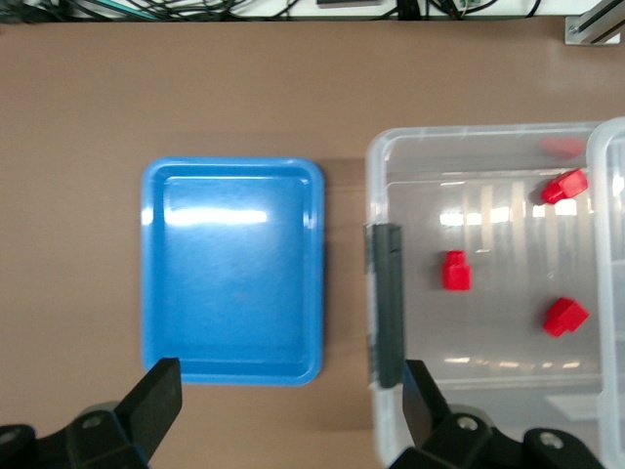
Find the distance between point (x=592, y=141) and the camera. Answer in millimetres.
I'd say 381 millimetres.
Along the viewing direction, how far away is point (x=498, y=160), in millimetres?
Its depth is about 545 millimetres.
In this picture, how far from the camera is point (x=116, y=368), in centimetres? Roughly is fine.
Point (x=116, y=368) sits about 58 centimetres away.
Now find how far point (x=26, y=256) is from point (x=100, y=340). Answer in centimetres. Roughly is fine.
It comes to 17 centimetres.
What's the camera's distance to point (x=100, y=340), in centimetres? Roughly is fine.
It's about 58 centimetres away.
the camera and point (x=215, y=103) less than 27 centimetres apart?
No
